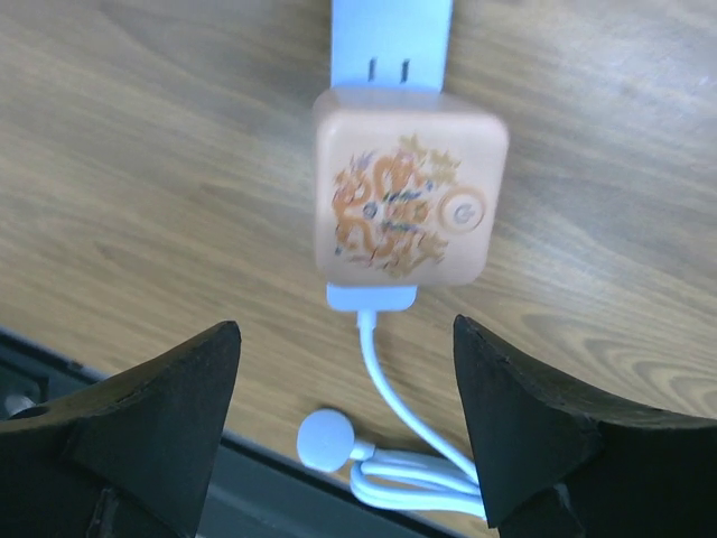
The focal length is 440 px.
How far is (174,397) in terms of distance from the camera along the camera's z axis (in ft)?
0.32

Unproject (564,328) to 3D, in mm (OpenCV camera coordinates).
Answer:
(110, 31, 237)

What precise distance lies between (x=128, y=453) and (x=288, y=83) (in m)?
0.18

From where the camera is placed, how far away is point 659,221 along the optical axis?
20.3cm

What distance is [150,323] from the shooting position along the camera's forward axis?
0.976ft

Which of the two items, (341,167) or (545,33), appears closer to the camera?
(341,167)

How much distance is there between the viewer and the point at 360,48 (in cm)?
16.4

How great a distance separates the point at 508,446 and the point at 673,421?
3.8 centimetres

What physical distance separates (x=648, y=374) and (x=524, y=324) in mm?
73

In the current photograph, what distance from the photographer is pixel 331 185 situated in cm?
12.7

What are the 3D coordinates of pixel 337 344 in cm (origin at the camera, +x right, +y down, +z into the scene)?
(-1.4, 4.5, 27.3)

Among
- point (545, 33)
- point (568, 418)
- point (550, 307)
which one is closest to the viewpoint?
point (568, 418)

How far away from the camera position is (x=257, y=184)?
0.775 feet

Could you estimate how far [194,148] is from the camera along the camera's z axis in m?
0.23

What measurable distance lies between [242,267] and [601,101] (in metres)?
0.20

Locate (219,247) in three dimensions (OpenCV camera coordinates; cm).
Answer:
(-8.3, -1.5, 25.9)

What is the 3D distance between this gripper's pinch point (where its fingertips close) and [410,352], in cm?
12.4

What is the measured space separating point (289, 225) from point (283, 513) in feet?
0.81

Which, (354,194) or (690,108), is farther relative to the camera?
(690,108)

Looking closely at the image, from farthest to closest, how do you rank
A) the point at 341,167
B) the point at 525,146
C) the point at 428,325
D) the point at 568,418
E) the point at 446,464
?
the point at 446,464 > the point at 428,325 > the point at 525,146 > the point at 341,167 > the point at 568,418

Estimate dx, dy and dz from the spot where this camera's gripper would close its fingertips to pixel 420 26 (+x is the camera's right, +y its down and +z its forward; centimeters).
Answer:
(2.7, -11.0, 1.3)

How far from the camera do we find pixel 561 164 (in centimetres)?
20.1

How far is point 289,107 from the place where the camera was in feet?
0.70

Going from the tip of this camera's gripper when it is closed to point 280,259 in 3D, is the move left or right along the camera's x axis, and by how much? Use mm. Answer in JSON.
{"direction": "left", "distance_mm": 41}

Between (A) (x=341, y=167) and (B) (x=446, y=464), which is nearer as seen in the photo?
(A) (x=341, y=167)

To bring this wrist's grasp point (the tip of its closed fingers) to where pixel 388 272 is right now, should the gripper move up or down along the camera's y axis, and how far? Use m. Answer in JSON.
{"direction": "up", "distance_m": 0.019}

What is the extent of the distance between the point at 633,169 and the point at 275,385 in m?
0.24
